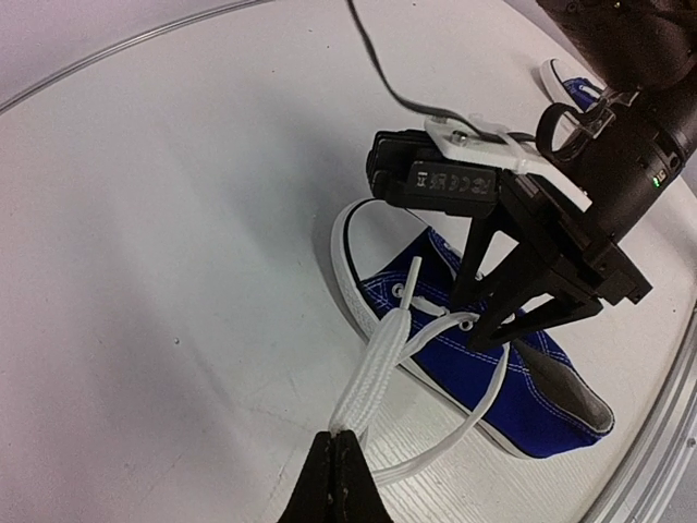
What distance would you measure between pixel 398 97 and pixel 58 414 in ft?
1.445

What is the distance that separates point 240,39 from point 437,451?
1.559 feet

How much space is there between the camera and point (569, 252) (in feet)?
0.490

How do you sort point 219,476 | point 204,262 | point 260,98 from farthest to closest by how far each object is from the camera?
point 260,98 > point 204,262 > point 219,476

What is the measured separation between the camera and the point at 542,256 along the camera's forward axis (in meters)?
0.149

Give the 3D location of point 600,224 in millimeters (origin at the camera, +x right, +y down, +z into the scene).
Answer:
(122, -14, 143)

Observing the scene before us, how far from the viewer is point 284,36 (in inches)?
15.98

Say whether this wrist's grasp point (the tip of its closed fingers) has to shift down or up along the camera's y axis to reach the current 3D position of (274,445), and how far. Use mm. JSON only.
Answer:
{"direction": "down", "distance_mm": 77}

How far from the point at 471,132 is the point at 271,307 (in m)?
0.186

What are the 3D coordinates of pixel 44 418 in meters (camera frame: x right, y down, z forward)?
(-0.223, 0.124, 0.199)

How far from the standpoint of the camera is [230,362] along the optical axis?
0.805ft

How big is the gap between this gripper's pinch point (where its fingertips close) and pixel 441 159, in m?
0.102

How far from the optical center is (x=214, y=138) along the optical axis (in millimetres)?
323

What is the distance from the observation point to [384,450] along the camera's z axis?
235mm

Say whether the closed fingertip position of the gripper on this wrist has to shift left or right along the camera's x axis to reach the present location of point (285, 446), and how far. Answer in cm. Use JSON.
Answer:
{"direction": "left", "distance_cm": 3.6}

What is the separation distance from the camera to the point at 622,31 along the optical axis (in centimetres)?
8.5

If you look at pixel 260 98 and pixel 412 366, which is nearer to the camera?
pixel 412 366

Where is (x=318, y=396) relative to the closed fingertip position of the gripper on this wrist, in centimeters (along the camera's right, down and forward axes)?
(-1.5, 4.6, 15.2)

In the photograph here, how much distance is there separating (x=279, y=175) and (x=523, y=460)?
12.47 inches

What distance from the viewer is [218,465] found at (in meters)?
0.214

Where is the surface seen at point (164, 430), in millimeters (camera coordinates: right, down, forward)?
(-120, 122, 217)

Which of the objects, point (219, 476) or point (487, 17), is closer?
point (219, 476)

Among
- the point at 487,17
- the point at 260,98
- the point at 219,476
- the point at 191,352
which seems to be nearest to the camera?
the point at 219,476

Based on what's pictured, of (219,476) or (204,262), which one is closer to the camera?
(219,476)

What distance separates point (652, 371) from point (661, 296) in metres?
0.101

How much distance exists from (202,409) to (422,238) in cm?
19.6

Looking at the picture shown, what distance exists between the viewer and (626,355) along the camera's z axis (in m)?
0.295
